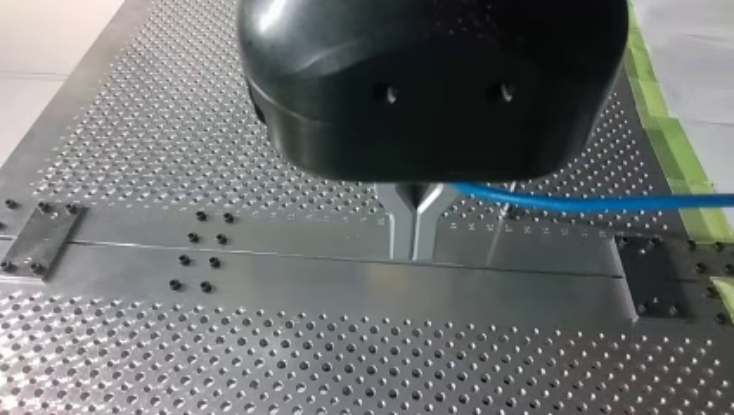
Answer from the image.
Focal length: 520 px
In this image, the depth of pixel (225, 298) is roughly 20 inches.
Of pixel (170, 31) and pixel (575, 315), the one sitting further away is pixel (170, 31).
The real-world distance between pixel (617, 89) and pixel (104, 142) is approximately 27 inches.
In the depth comparison of pixel (650, 286) and pixel (617, 89), the closer one is pixel (650, 286).
Pixel (104, 142) is at a depth of 26 inches.
Pixel (572, 319) sits 20 inches from the camera.
